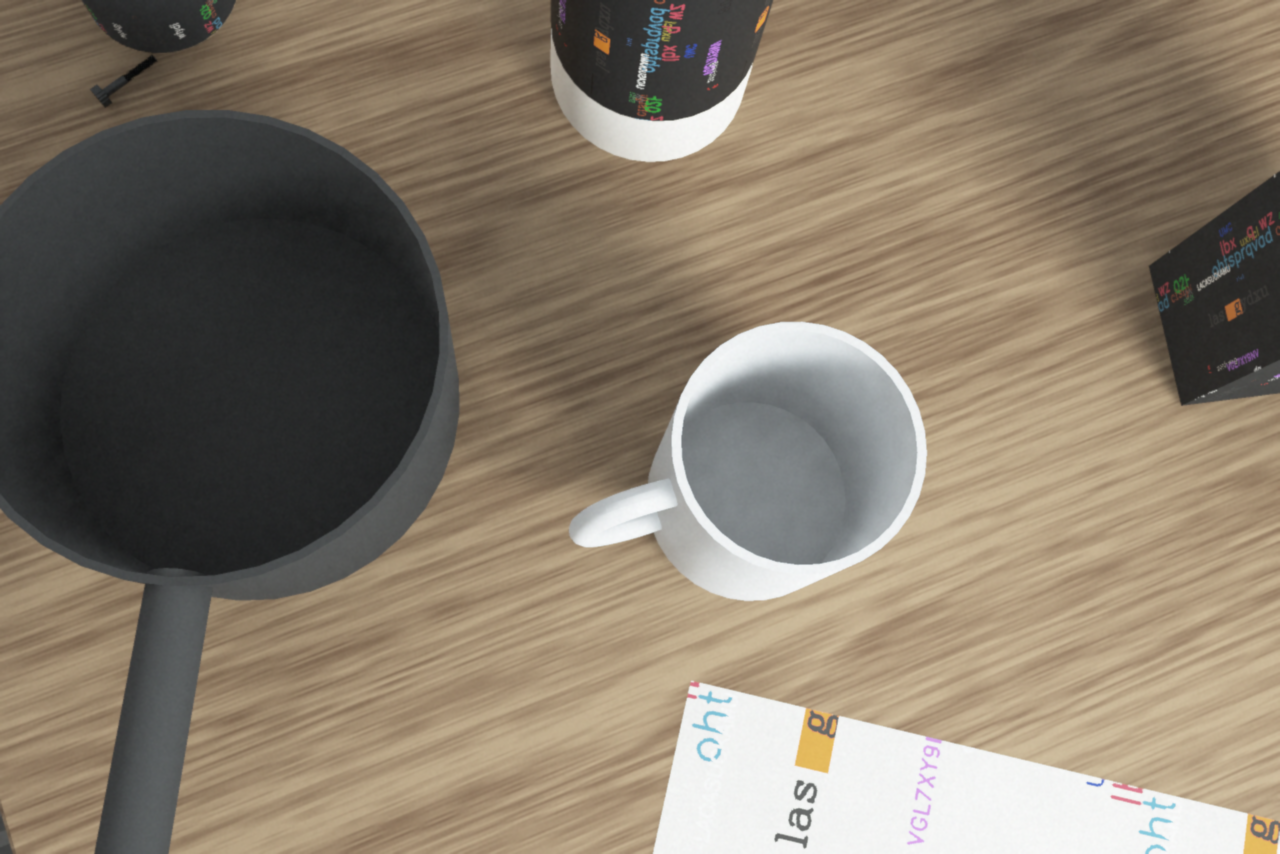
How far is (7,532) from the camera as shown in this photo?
0.51m

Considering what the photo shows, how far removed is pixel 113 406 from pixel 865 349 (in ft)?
1.00

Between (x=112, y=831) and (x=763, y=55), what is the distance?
412mm

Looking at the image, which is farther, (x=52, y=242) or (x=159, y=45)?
(x=159, y=45)

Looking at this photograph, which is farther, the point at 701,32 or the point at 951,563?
the point at 951,563

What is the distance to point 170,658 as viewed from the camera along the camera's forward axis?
409 millimetres

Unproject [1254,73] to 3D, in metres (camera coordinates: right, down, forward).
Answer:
(0.288, -0.166, 0.594)

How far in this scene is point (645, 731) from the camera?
1.677ft

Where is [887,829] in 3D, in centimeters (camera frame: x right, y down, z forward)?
(9.9, 16.2, 50.9)

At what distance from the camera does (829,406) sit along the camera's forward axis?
503 mm

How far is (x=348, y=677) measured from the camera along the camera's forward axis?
0.51 meters

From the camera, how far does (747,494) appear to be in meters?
0.53

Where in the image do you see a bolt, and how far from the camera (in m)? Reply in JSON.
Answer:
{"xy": [121, 82], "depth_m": 0.547}

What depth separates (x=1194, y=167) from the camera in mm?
582

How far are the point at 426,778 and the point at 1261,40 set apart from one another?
50.5cm

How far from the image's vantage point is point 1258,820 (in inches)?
20.50

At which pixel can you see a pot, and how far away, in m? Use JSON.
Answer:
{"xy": [213, 391], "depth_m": 0.524}

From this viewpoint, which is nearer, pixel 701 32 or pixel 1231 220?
pixel 701 32

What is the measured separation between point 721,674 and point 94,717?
0.815ft
